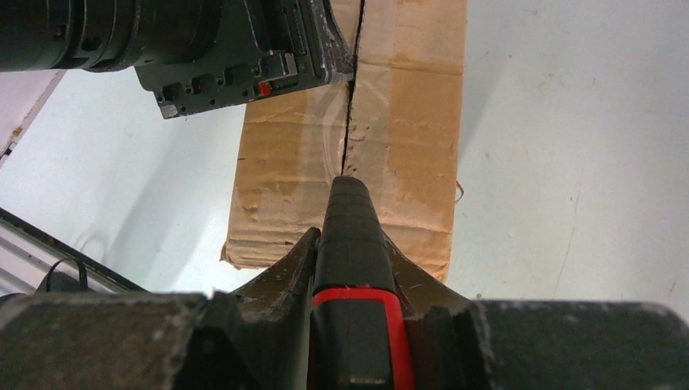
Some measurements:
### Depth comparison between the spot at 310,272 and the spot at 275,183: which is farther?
spot at 275,183

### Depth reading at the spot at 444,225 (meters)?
0.195

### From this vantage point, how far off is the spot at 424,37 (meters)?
0.222

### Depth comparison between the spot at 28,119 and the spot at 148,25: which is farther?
spot at 28,119

